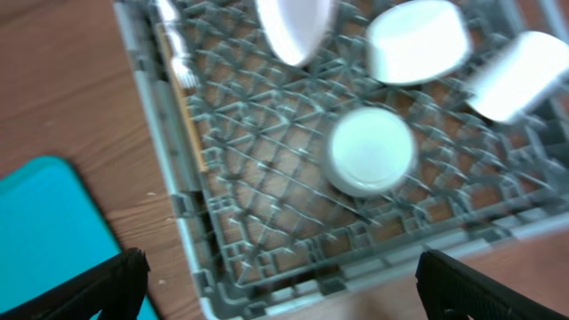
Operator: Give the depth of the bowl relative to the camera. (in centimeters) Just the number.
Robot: 33.3
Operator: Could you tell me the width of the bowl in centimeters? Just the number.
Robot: 10.7
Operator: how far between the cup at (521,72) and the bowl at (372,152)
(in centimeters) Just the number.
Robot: 21.9
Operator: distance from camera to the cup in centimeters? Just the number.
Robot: 35.5
